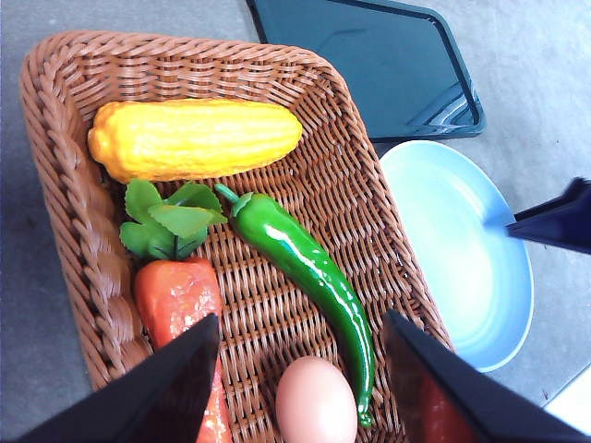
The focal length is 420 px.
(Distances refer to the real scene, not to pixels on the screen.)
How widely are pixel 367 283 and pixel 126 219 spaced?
0.159 metres

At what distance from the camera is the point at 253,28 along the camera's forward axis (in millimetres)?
357

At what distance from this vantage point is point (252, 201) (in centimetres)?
25.1

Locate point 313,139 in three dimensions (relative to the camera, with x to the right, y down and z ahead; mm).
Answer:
(5, -60, 309)

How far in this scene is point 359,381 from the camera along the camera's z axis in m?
0.273

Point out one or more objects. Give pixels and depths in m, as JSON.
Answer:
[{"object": "yellow corn cob", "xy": [193, 137], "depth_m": 0.227}, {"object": "green pepper", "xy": [305, 268], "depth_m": 0.261}, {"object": "flat black tray", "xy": [369, 56], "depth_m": 0.420}, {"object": "blue plate", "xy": [462, 249], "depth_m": 0.401}, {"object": "leafy carrot", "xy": [174, 305], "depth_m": 0.204}, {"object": "brown wicker basket", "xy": [58, 184], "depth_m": 0.181}]

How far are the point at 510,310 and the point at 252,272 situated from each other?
0.854 ft

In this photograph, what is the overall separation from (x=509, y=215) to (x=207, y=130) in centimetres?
31.8

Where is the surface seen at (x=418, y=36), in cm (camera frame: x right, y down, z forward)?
(12.7, -21.1, 48.2)

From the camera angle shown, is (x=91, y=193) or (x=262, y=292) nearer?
(x=91, y=193)

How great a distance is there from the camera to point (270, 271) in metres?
0.279

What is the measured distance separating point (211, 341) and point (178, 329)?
0.337 feet

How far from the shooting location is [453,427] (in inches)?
3.10

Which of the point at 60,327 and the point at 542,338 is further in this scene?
the point at 542,338

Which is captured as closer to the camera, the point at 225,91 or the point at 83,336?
the point at 83,336

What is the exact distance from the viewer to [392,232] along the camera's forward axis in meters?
0.277

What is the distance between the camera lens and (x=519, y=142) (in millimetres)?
525

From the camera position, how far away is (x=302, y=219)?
0.999 feet
